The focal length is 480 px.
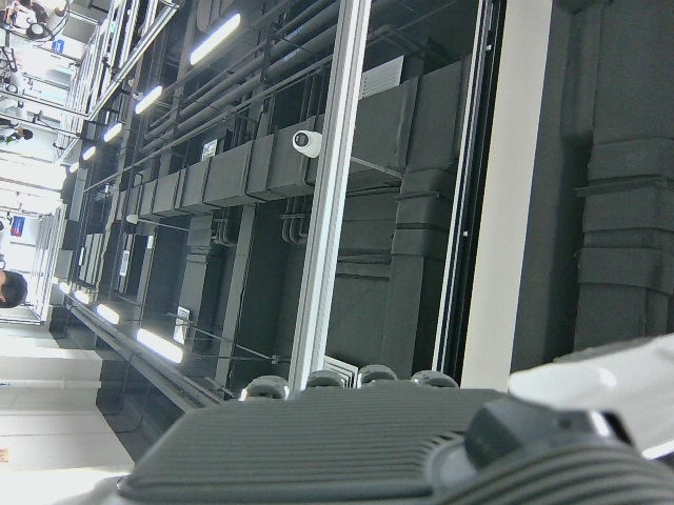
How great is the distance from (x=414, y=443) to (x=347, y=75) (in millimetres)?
1053

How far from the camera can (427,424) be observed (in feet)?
0.330

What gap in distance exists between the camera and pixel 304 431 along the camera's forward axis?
9.9 centimetres

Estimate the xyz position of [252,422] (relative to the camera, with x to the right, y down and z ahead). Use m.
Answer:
(-0.018, 0.036, 0.102)

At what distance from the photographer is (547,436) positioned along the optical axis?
78 millimetres

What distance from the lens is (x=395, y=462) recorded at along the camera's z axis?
8.9cm

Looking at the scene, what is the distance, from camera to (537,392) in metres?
0.087

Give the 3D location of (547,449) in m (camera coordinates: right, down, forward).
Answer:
(0.033, 0.030, 0.075)

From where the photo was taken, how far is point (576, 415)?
8.1 cm

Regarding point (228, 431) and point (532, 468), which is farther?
point (228, 431)

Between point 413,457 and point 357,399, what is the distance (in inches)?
1.01

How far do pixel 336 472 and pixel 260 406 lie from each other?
2.8cm

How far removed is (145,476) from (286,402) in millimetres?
33

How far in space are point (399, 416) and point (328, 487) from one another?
26 mm

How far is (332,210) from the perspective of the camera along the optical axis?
3.366 feet

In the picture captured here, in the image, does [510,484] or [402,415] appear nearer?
[510,484]

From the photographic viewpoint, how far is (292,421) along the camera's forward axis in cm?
10.2

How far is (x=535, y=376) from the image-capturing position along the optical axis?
91 mm

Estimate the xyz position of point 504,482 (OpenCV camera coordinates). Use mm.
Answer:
(26, 35, 74)

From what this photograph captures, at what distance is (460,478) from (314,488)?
0.025 m

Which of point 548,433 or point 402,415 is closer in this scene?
point 548,433
